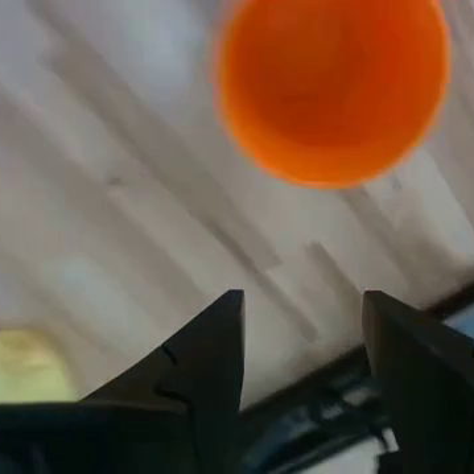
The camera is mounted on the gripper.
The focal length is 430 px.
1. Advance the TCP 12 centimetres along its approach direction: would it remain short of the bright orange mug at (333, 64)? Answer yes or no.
Yes
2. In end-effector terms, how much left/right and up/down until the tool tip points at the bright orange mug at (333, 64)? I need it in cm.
2.1 centimetres to the right and 6.0 centimetres up should do it.
